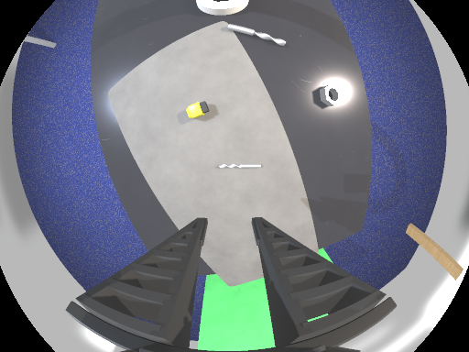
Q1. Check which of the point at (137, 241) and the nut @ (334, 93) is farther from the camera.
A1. the point at (137, 241)

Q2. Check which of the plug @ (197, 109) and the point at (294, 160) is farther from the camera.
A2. the point at (294, 160)

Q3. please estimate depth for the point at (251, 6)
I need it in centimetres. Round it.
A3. 15 centimetres

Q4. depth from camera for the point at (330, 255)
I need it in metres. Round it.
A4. 1.33 metres

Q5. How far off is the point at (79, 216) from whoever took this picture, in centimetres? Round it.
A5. 113 centimetres

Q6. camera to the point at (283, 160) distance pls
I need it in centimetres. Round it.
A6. 23 centimetres

